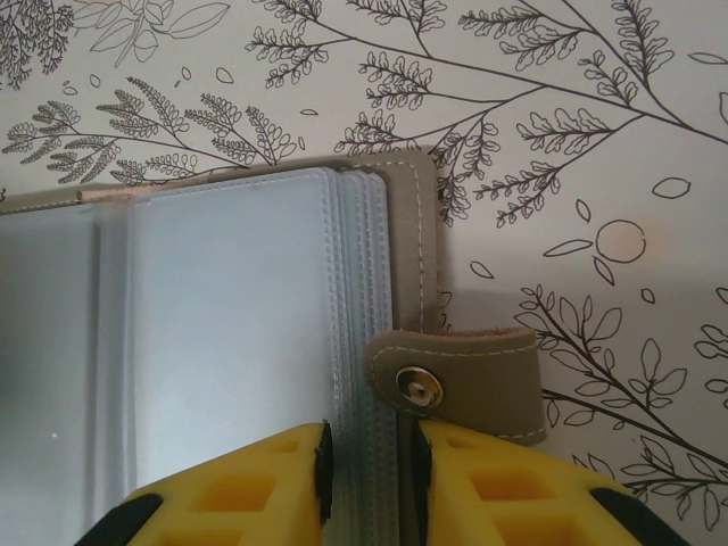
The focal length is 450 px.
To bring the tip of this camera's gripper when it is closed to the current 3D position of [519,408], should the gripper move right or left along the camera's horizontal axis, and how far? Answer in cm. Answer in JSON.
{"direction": "right", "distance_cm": 2.7}

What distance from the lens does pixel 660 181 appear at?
0.087 metres

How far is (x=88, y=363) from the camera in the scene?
4.69 inches

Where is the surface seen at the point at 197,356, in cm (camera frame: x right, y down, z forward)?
(-4.2, 2.1, 10.9)

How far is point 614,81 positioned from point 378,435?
0.089 meters

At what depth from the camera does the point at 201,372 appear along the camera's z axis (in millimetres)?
109

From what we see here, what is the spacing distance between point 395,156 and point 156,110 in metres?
0.074

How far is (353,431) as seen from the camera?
0.315ft

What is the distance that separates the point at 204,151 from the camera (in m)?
0.121

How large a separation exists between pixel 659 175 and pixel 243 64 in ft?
0.340

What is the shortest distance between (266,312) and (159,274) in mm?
33

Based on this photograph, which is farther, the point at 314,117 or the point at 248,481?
the point at 314,117

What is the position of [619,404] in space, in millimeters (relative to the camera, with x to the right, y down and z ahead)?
(49, 26, 86)

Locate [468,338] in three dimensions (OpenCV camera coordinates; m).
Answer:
(0.018, 0.012, 0.081)

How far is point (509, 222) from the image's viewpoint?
0.313 ft

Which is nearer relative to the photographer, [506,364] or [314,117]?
[506,364]

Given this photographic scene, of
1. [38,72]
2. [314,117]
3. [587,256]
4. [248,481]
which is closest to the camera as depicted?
[248,481]

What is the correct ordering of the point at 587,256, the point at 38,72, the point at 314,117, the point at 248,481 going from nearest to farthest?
the point at 248,481 < the point at 587,256 < the point at 314,117 < the point at 38,72

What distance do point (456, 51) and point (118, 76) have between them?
0.332 feet

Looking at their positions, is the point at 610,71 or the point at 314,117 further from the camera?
the point at 314,117

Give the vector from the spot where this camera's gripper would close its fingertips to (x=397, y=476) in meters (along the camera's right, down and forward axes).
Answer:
(0.005, 0.008, 0.001)

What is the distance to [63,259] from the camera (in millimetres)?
125

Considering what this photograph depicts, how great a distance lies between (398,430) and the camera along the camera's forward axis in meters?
0.094

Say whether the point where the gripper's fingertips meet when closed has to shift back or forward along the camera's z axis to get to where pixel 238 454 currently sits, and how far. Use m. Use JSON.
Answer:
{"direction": "back", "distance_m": 0.019}

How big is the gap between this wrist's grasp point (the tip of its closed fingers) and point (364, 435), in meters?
0.003

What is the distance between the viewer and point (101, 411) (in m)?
0.117
